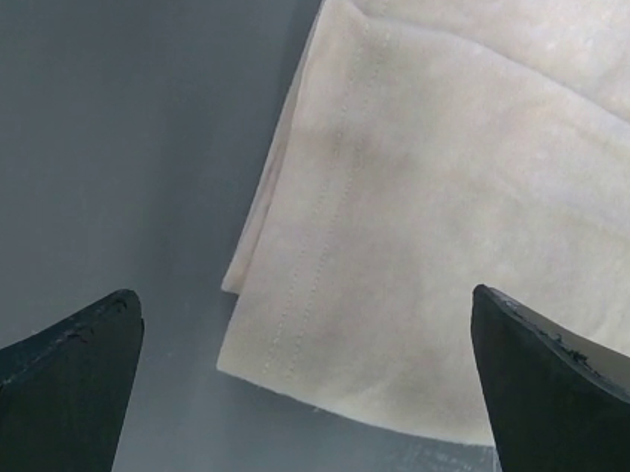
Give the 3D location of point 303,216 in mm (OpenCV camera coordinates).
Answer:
(-4, -6, 190)

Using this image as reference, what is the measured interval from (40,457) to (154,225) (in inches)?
4.32

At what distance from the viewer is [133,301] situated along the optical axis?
14.3 cm

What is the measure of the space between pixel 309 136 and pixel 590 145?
92 millimetres

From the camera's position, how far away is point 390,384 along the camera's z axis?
18.5cm

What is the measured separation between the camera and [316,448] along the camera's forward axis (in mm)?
194

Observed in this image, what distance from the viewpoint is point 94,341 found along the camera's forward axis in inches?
4.59

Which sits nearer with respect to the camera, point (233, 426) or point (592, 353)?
point (592, 353)

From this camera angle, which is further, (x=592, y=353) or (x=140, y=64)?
(x=140, y=64)

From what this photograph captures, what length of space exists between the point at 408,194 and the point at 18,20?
148 millimetres

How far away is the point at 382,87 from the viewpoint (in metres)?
0.194

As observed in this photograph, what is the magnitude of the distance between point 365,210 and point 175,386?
86mm

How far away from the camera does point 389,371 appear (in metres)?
0.185

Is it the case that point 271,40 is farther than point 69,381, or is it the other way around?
point 271,40

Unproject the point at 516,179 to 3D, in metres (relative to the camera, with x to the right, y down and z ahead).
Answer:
(0.065, -0.018, 0.191)

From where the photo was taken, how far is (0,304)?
0.640 ft

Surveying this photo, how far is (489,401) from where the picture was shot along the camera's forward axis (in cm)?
13.7

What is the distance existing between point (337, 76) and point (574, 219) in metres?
0.090

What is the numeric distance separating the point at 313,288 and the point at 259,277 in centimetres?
1.8

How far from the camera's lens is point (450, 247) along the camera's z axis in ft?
0.625

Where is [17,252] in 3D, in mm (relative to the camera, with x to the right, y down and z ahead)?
(-102, 6, 196)
